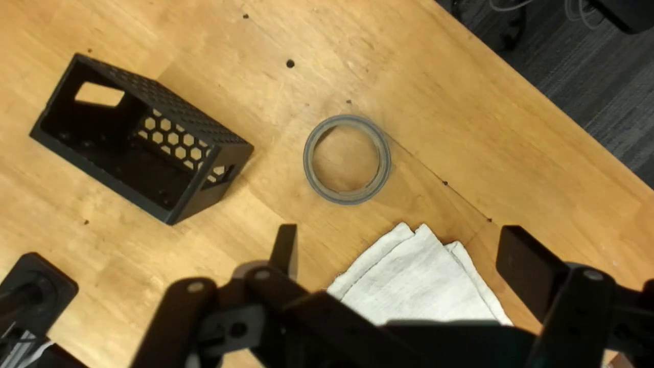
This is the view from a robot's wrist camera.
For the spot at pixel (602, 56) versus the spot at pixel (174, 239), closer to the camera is the spot at pixel (174, 239).
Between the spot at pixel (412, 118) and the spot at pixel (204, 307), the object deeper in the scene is the spot at pixel (412, 118).
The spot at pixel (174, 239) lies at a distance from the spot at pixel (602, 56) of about 59.1 in.
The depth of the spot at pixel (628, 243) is 17.2 in.
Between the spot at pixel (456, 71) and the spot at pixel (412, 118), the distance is 2.8 in.
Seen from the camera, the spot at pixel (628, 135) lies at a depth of 52.4 in.
